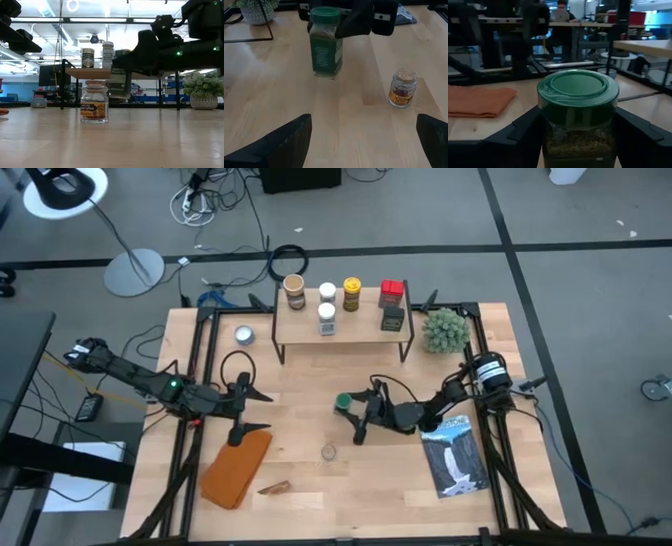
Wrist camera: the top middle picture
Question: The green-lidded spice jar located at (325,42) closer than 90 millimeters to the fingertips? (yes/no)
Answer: no

